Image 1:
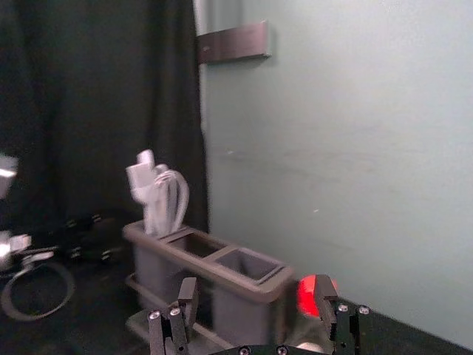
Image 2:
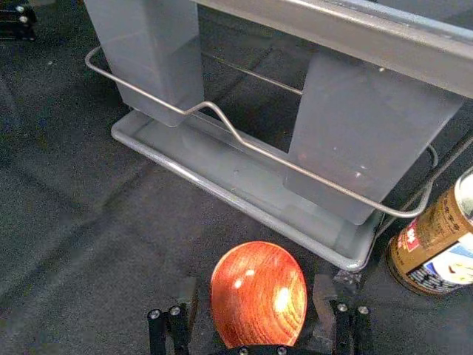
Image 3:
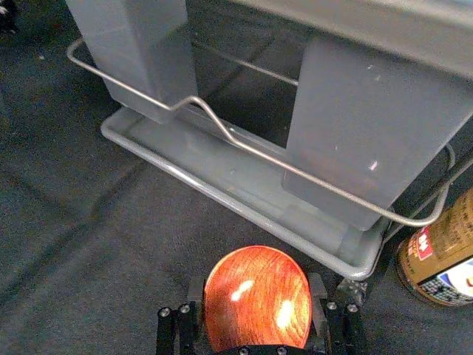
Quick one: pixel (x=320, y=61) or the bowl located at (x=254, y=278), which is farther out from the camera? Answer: the bowl located at (x=254, y=278)
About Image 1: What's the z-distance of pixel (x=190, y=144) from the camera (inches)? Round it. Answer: 40 in
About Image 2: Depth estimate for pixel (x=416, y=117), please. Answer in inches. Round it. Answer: 4 in
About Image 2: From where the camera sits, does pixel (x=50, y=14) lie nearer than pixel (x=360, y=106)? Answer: no
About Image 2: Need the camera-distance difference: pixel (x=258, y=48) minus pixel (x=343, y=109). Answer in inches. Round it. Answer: 9 in
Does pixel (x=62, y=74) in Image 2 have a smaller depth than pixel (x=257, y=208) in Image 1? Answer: yes
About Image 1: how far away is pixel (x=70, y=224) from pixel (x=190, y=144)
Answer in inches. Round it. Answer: 23 in
